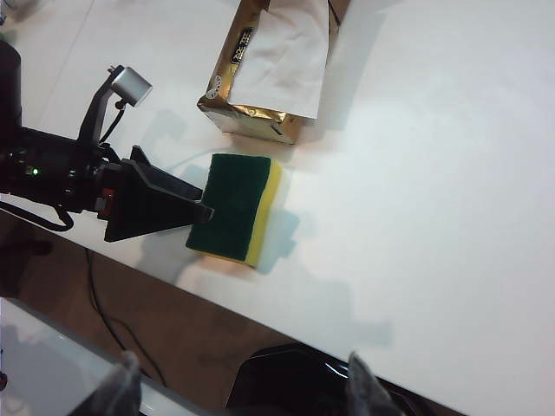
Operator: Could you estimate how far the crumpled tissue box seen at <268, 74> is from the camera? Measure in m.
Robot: Approximately 0.371 meters.
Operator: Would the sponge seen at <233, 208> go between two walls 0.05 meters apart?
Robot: No.
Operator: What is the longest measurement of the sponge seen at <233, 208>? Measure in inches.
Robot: Approximately 4.0 inches.
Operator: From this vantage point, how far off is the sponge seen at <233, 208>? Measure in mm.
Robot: Approximately 381 millimeters.
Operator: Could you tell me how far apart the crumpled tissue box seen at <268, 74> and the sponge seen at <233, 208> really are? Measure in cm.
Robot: Approximately 13.1 centimeters.
